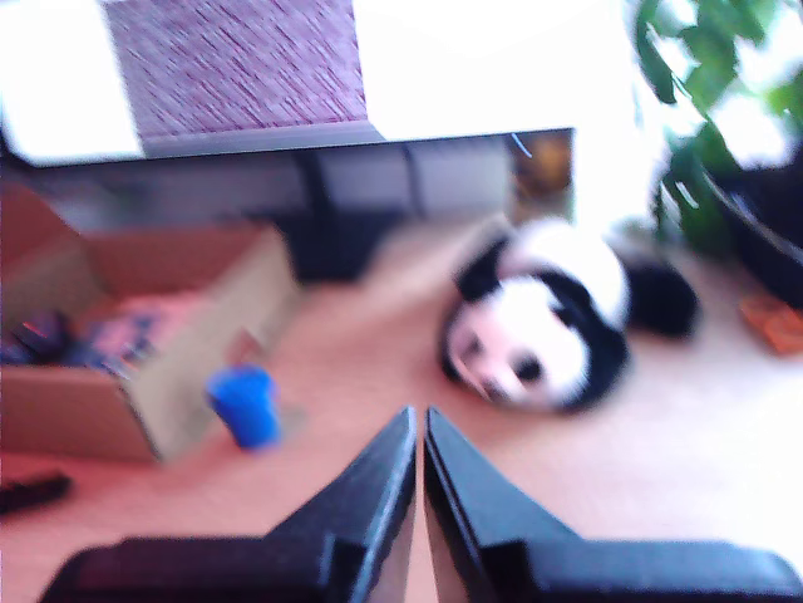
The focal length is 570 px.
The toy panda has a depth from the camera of 12.3 inches.
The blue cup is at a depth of 12.5 inches.
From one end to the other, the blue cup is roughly 2.0 inches.
